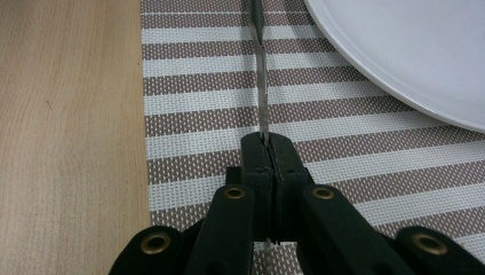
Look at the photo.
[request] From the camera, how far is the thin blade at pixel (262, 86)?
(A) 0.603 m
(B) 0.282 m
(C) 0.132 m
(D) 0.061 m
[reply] C
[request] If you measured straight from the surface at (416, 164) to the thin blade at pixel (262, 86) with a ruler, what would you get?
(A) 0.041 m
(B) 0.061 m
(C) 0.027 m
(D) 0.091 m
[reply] D
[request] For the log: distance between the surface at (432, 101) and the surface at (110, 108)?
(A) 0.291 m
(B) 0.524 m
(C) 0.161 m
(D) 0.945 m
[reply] C
